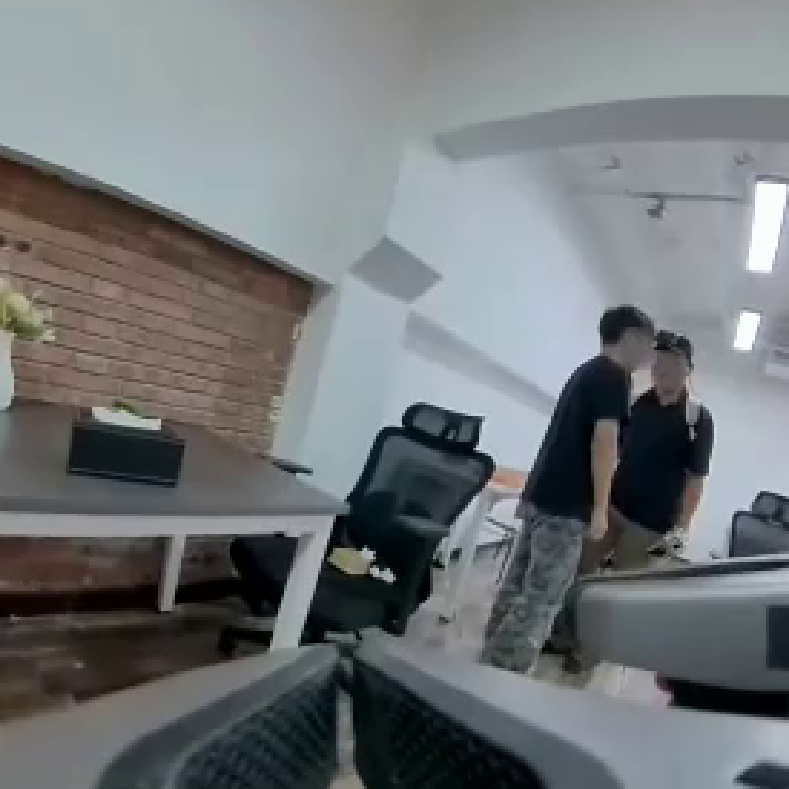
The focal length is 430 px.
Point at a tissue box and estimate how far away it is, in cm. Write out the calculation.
Position in the image: (124, 451)
Edges: (69, 445), (183, 462)
Size in pixels = sqrt((183 - 69)^2 + (462 - 445)^2) = 115 px
Actual size: about 20.8 cm
Distance = focal length * actual size / size in pixels = 430 * 20.8 / 115 = 77.8 cm
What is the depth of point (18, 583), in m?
1.213
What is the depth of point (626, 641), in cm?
11.1
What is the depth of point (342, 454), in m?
1.859
